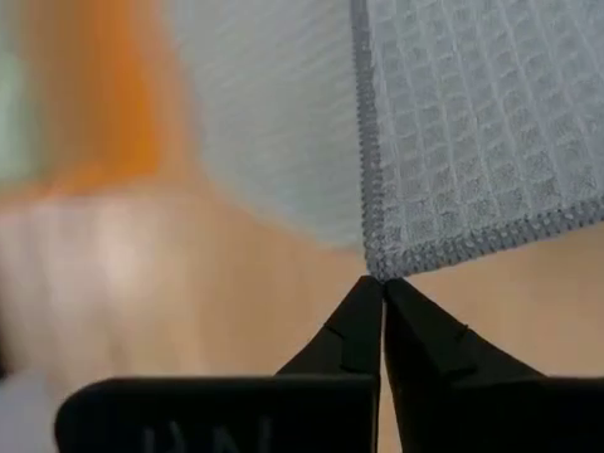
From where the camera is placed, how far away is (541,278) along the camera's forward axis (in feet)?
0.509

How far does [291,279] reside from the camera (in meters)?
0.227

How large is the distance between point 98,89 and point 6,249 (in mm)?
249

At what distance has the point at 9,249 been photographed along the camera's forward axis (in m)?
0.422

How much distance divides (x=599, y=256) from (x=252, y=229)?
16.8cm

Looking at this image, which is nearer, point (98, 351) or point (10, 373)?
point (98, 351)

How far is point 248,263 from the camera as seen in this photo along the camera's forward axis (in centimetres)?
24.3

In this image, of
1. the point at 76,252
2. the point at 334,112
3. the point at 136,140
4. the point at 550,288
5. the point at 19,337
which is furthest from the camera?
the point at 19,337

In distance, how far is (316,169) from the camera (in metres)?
0.204

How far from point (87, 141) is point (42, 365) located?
283mm

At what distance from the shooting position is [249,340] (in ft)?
0.840

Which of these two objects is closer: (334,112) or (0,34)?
(334,112)

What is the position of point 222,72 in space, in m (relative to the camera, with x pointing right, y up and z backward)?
(-0.043, 0.083, -0.225)

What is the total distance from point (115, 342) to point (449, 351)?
1.122 feet

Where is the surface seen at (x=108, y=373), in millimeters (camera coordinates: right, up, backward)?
(-165, -126, -364)

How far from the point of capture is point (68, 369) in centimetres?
40.5

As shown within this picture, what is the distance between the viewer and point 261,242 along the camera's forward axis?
234mm
